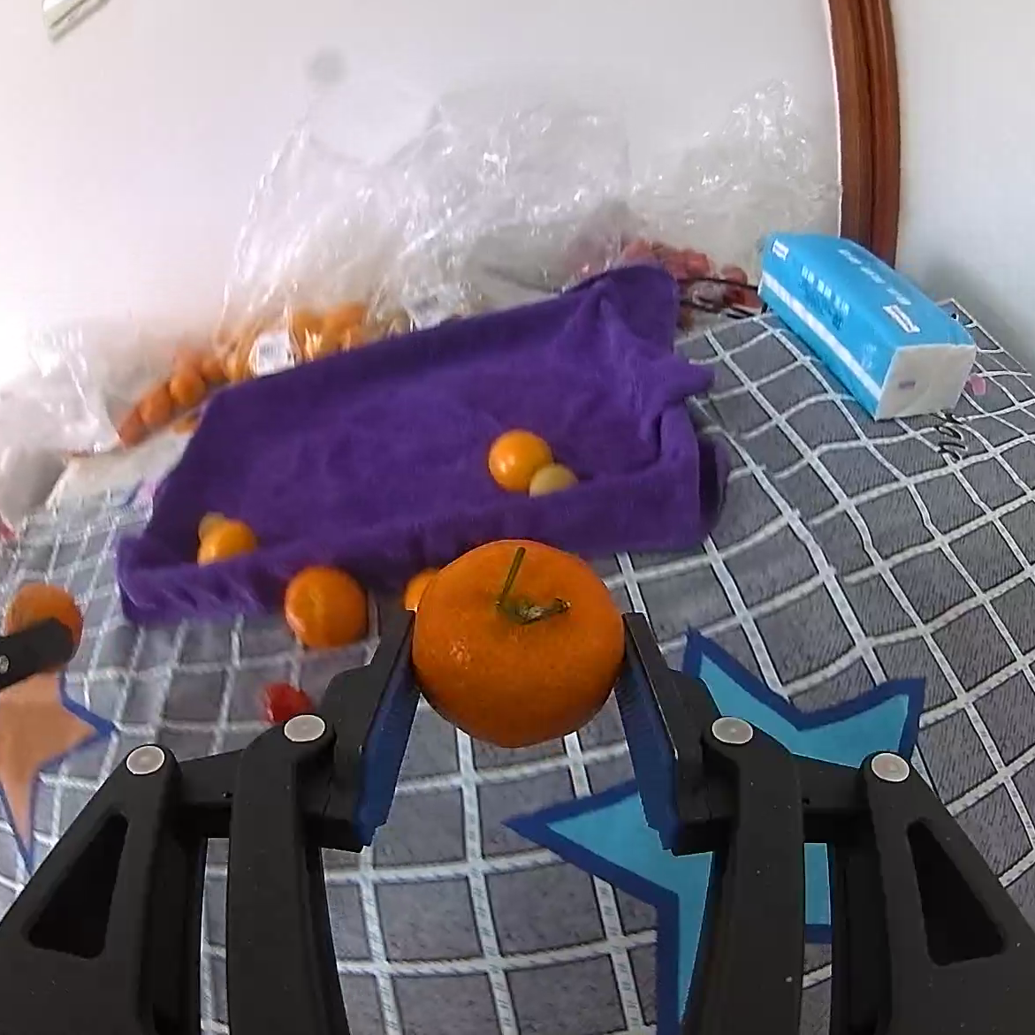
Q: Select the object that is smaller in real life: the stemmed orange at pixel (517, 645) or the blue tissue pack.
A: stemmed orange
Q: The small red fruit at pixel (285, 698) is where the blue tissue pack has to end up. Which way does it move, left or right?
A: left
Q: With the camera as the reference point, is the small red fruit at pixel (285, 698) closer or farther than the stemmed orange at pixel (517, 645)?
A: farther
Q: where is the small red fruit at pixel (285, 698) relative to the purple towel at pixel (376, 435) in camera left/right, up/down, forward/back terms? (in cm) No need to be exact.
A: left 1, then down 13, then back 15
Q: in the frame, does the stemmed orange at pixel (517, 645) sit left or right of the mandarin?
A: right
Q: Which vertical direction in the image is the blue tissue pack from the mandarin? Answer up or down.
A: up
